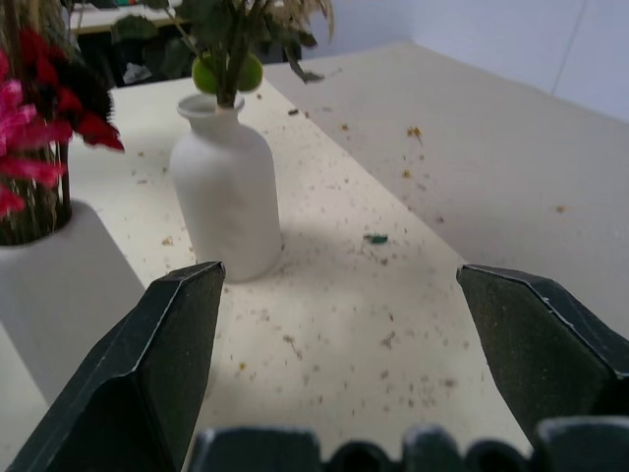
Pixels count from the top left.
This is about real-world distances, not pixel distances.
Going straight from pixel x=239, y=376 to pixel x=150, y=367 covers 0.206 metres.
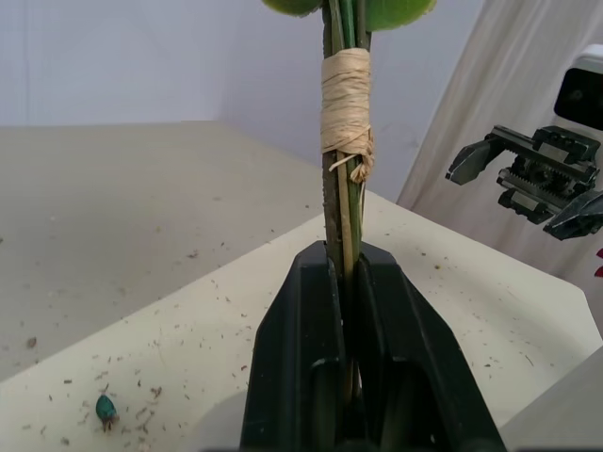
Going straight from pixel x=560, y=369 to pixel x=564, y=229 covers 0.261 metres.
